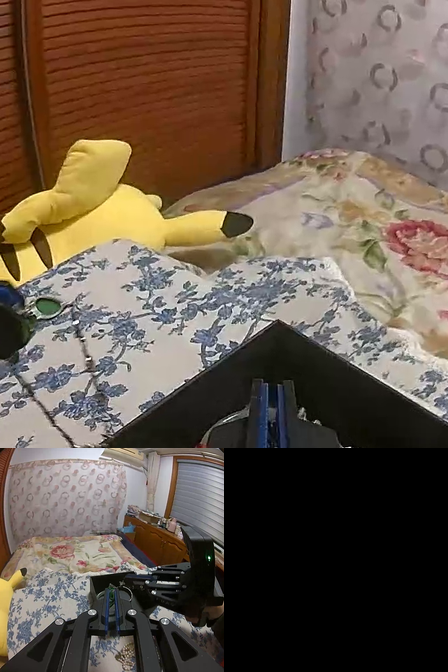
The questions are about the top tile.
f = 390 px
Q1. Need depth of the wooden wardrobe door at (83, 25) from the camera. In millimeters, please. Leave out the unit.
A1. 758

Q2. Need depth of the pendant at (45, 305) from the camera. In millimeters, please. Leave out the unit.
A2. 328

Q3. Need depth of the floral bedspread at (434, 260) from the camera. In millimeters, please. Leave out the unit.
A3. 859

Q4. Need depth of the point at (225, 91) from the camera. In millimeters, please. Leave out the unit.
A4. 1166

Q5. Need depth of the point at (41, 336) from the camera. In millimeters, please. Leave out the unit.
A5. 293

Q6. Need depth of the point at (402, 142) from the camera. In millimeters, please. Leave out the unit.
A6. 1858

